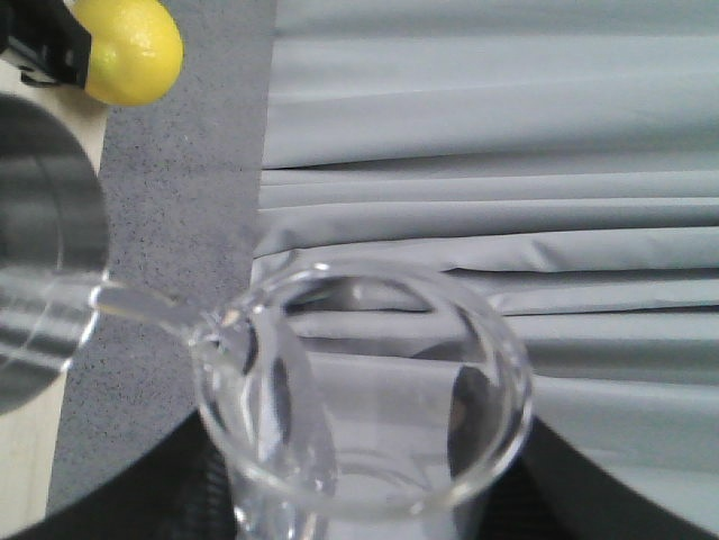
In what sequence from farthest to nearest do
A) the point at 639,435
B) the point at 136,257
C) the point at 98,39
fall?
the point at 639,435
the point at 136,257
the point at 98,39

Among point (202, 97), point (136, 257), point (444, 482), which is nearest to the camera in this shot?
point (444, 482)

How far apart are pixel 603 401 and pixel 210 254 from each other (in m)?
0.448

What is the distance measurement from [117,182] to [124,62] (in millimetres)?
136

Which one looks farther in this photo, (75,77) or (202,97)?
(202,97)

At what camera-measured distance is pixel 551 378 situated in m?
0.606

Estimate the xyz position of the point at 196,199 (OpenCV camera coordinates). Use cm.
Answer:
(-16.6, -5.8, 54.6)

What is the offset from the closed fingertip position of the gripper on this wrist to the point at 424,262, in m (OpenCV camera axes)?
(0.069, -0.026, 0.521)

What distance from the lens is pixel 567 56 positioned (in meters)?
0.737

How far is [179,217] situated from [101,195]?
427mm

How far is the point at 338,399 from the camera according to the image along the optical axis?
98 millimetres

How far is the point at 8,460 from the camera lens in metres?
0.296

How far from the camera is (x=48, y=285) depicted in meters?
0.101

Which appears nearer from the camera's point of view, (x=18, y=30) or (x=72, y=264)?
(x=72, y=264)

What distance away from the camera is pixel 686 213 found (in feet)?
2.022

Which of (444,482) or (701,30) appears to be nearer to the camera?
(444,482)

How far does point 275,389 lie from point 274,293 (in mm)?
15

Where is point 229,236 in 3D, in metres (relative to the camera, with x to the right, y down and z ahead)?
(-0.153, -0.024, 0.627)

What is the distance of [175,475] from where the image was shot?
0.075 meters

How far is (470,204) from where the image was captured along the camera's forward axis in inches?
25.67

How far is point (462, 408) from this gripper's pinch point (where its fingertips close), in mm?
20

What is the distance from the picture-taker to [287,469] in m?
0.083

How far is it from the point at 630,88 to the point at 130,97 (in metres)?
0.593

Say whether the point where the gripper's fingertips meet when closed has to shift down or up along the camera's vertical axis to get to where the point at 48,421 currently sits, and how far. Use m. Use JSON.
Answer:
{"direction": "down", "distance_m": 0.064}

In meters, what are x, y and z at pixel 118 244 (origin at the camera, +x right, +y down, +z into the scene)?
(-0.187, -0.010, 0.422)

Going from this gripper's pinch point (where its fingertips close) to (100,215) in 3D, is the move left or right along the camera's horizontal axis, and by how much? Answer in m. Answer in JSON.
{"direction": "left", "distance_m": 0.051}

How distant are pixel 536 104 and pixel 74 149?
0.667 meters
